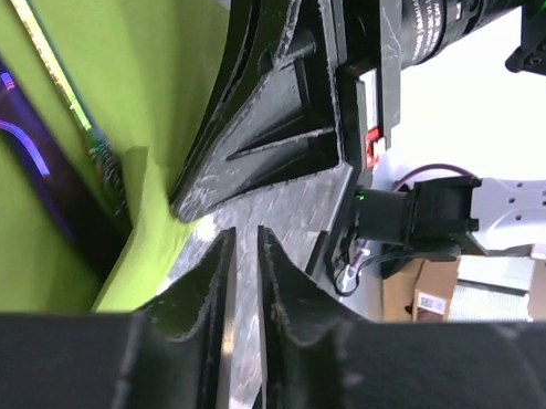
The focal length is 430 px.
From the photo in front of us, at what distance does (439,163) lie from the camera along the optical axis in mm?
804

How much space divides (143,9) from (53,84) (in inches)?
2.23

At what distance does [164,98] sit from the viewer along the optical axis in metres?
0.189

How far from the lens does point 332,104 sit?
18.3 cm

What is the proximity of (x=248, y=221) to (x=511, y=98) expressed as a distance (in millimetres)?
574

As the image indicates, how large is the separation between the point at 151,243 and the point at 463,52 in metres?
0.641

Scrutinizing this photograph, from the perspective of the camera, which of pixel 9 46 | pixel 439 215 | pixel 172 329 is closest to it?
pixel 172 329

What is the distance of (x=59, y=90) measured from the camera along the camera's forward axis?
0.444 ft

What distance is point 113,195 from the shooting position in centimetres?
16.4

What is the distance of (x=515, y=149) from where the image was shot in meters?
0.726

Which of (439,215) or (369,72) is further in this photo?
(439,215)

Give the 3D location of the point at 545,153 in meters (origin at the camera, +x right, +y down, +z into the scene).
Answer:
(0.435, -0.083, 0.706)

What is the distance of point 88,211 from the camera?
0.153 metres

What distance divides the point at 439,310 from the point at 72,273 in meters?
0.761

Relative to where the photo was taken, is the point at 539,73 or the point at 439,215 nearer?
the point at 539,73

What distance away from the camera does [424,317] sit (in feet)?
2.738

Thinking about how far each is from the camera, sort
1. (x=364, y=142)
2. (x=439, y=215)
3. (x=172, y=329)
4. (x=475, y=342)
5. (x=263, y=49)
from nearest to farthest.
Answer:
(x=475, y=342)
(x=172, y=329)
(x=263, y=49)
(x=364, y=142)
(x=439, y=215)

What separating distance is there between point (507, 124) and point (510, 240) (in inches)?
13.71

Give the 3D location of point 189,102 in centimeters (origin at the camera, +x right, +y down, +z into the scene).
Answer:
(-4.1, -5.0, 20.7)

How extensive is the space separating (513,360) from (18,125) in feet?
0.434

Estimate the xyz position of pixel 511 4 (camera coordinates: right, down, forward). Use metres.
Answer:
(0.112, -0.094, 0.204)

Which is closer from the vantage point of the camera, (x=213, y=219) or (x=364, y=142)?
(x=364, y=142)

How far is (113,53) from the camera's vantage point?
6.19 inches
